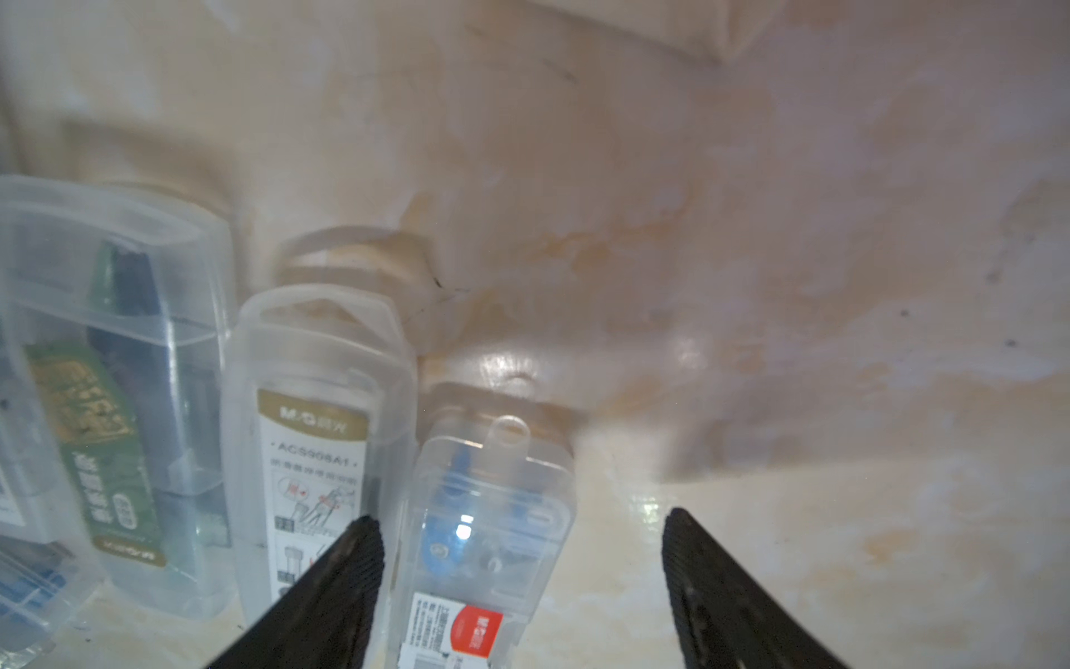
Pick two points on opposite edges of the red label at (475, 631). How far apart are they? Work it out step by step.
Actual size ~ 1.3 cm
Edge pixels: (452, 626), (495, 636)
Size in the image = sqrt((495 - 452)**2 + (636 - 626)**2) = 44 px
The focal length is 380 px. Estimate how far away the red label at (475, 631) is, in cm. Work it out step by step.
Depth = focal length * actual size / size in the image = 380 * 1.3 / 44 = 11.2 cm
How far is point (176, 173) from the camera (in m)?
0.081
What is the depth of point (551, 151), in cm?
7.2
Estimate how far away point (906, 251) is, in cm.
7.4
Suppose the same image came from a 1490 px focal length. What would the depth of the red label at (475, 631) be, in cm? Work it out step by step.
Depth = focal length * actual size / size in the image = 1490 * 1.3 / 44 = 44.0 cm
